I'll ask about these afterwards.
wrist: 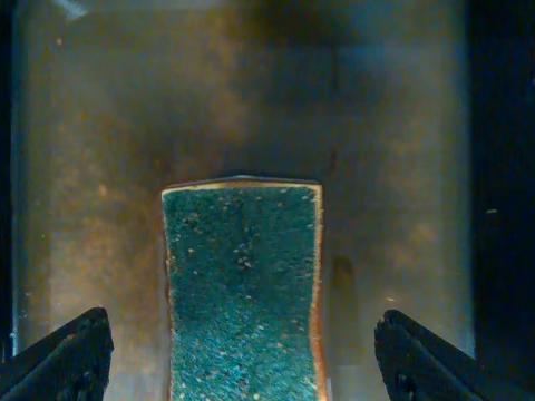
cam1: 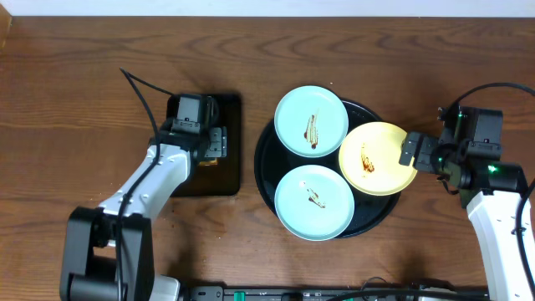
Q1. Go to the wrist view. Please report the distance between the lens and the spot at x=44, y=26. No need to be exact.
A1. 6 inches.

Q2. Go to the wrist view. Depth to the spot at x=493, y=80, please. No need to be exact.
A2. 5 inches.

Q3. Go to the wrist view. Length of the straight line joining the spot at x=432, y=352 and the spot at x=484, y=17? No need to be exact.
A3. 5 inches.

